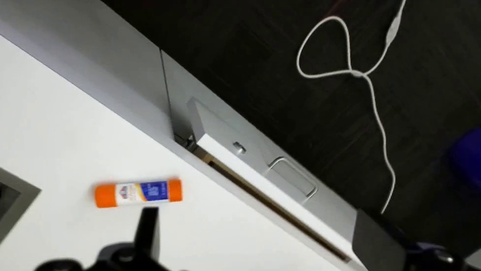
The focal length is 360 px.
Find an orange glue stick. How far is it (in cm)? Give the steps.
Position in the image: (138, 193)
Edge pixels: (95, 197), (181, 190)
Span in the image = sqrt((181 - 95)**2 + (197 - 190)**2) = 86 px
Actual span ~ 10.7 cm
Depth = focal length * actual span / span in the image = 360 * 10.7 / 86 = 44.8 cm
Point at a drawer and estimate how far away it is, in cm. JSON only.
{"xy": [278, 184], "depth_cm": 57.1}
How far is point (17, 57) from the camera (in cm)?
37.5
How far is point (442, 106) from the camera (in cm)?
152.2
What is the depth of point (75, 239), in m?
0.504
